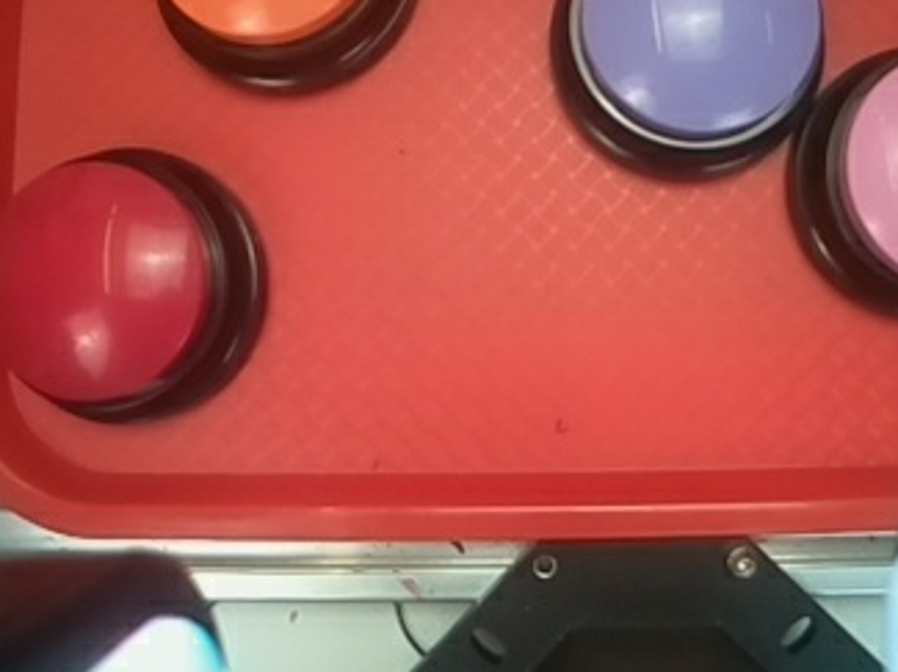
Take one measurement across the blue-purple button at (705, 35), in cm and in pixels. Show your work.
Actual size ~ 7.6 cm
Endpoints: (571, 42), (822, 30)
Size in pixels = sqrt((822 - 571)**2 + (42 - 30)**2) = 251 px
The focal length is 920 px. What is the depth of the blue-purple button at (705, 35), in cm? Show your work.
Depth = focal length * actual size / size in pixels = 920 * 7.6 / 251 = 27.9 cm
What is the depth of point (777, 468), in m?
0.293
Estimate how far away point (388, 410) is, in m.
0.293
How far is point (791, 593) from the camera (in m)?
0.272
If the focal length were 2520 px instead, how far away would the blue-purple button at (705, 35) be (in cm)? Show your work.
Depth = focal length * actual size / size in pixels = 2520 * 7.6 / 251 = 76.3 cm
